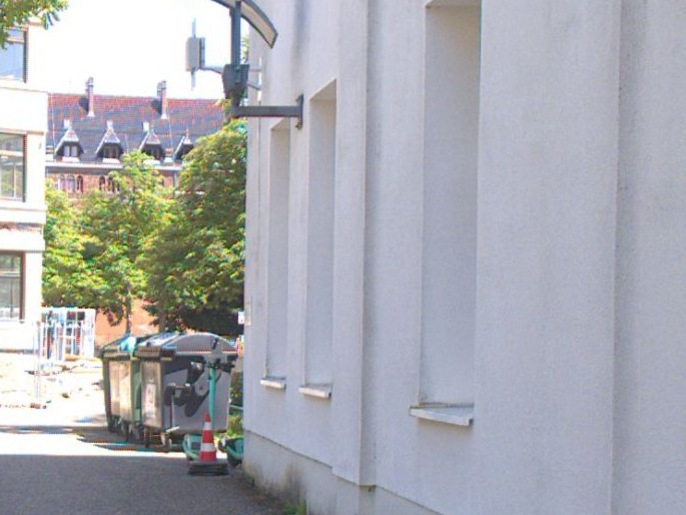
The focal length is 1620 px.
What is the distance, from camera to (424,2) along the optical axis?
9834mm

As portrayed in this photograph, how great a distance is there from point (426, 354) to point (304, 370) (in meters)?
3.95

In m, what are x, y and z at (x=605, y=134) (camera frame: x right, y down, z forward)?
(1.02, -0.46, 6.63)

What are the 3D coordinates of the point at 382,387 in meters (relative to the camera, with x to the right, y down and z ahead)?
(0.25, 0.81, 10.70)

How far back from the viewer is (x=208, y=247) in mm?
67693

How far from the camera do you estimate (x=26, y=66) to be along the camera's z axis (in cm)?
5922

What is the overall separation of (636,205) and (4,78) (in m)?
54.6

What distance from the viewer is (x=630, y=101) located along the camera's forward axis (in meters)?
6.34

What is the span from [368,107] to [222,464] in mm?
6786

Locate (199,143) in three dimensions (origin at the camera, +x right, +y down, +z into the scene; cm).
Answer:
(-650, -493, 7351)

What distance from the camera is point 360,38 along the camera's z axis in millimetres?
11101

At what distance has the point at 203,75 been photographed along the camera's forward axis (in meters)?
16.0

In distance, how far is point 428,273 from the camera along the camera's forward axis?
9613 mm

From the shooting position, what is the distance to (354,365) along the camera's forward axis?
11127 millimetres

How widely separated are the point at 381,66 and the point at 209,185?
62569 mm

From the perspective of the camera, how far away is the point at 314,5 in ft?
44.0
